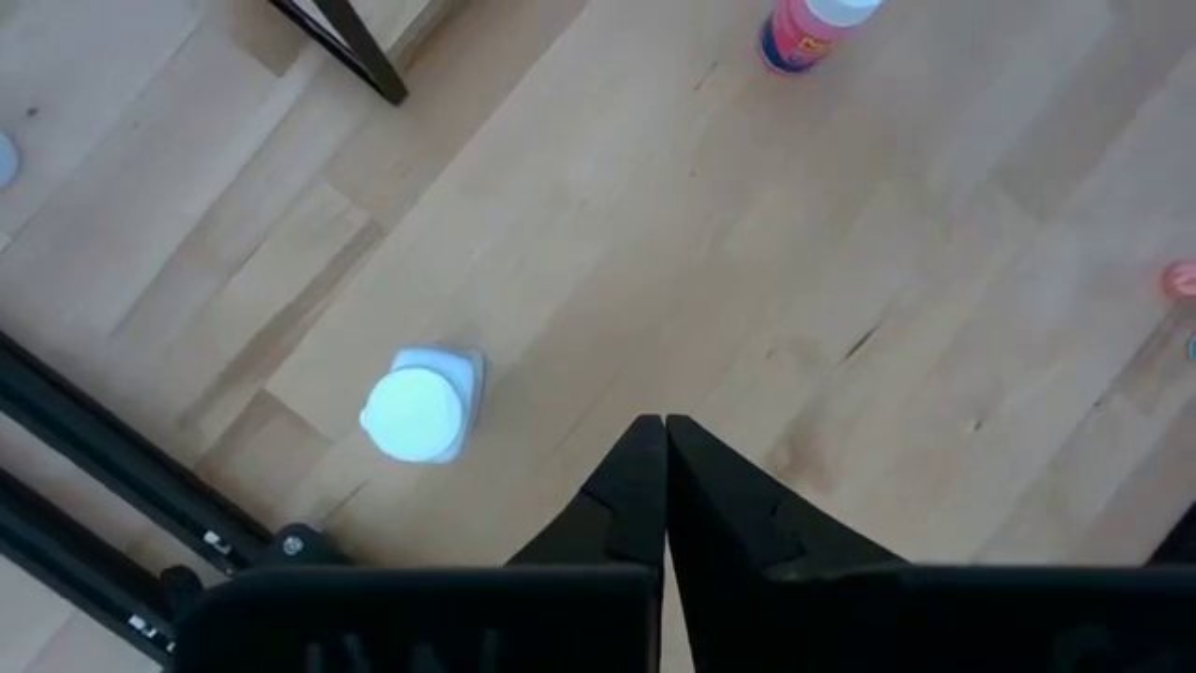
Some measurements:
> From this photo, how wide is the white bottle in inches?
1.7 in
